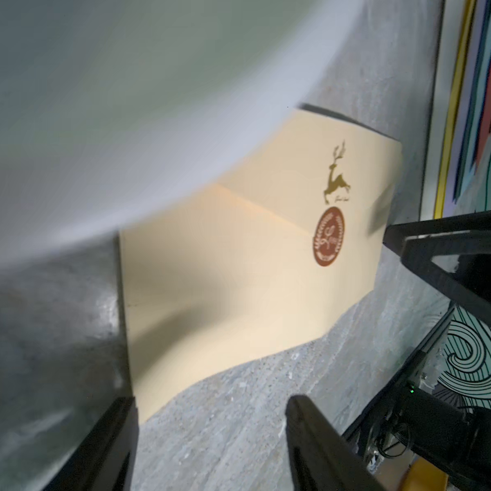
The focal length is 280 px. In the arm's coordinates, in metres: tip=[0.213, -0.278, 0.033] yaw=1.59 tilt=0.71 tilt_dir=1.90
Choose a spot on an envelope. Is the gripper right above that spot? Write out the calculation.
Envelope: pixel (246, 270)
Spot straight below the gripper: (174, 368)
Offset right in the picture ≈ 0.039 m
Offset up in the picture ≈ 0.032 m
Picture right, in the arm's axes = (cos(yaw), sin(yaw)) = (cos(1.59), sin(1.59)) = (-0.019, 1.000)
Picture up, in the arm's axes = (-sin(yaw), cos(yaw)) = (-1.000, -0.019)
Move = offset right * picture right + offset up * picture up = 0.039 * (-0.019, 1.000) + 0.032 * (-1.000, -0.019) = (-0.033, 0.038) m
Goal = tip + move = (0.213, -0.278) + (-0.033, 0.038) = (0.180, -0.240) m
Length of the move = sqrt((-0.033)^2 + 0.038^2) = 0.050 m
Lined up (within 0.02 m)? 0.050 >= 0.02, so no
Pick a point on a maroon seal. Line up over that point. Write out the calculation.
Maroon seal: pixel (327, 239)
Spot straight below the gripper: (174, 368)
Offset right in the picture ≈ 0.106 m
Offset up in the picture ≈ 0.035 m
Picture right, in the arm's axes = (cos(yaw), sin(yaw)) = (cos(1.59), sin(1.59)) = (-0.019, 1.000)
Picture up, in the arm's axes = (-sin(yaw), cos(yaw)) = (-1.000, -0.019)
Move = offset right * picture right + offset up * picture up = 0.106 * (-0.019, 1.000) + 0.035 * (-1.000, -0.019) = (-0.037, 0.105) m
Goal = tip + move = (0.213, -0.278) + (-0.037, 0.105) = (0.176, -0.173) m
Length of the move = sqrt((-0.037)^2 + 0.105^2) = 0.111 m
Already lined up (within 0.02 m)? 0.111 >= 0.02, so no
